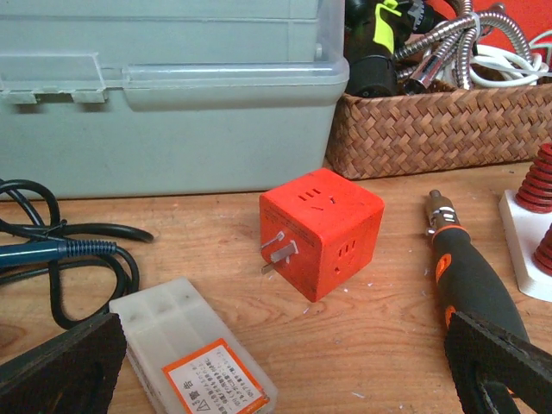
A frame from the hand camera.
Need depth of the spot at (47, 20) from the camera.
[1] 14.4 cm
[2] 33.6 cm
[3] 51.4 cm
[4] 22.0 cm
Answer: 4
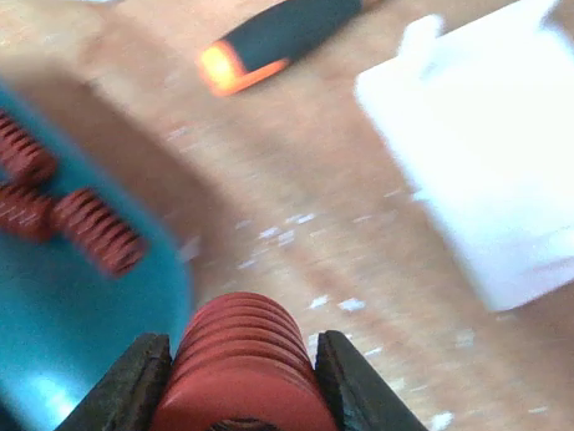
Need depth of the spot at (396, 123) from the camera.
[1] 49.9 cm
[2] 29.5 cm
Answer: 2
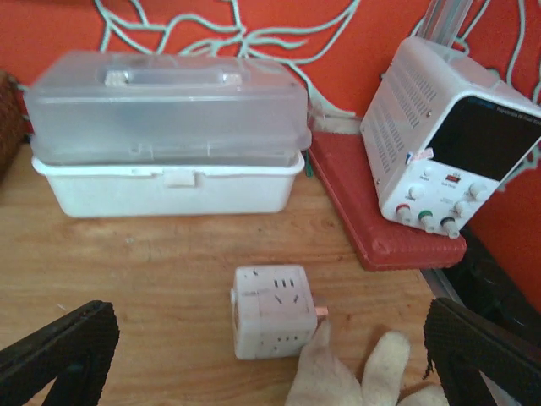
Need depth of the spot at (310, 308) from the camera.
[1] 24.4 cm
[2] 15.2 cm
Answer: 1
